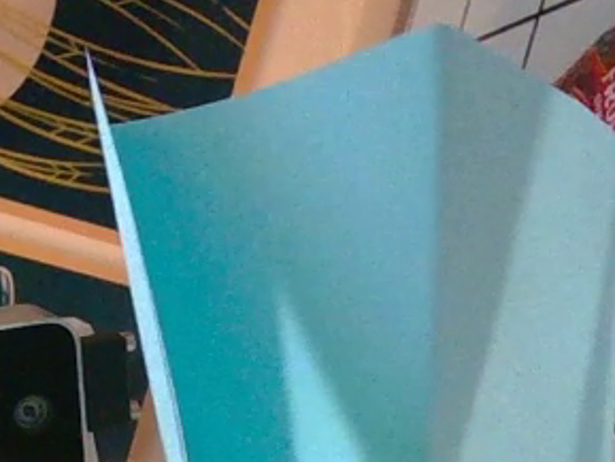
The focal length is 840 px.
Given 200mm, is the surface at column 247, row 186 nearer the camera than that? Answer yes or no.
yes
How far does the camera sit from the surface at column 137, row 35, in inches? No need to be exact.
approx. 28in
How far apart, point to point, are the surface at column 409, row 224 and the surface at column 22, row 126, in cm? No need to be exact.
approx. 62cm
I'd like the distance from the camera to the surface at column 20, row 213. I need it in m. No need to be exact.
approx. 0.69m
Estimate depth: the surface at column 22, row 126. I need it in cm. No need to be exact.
approx. 69cm
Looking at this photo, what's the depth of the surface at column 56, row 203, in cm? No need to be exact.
approx. 69cm
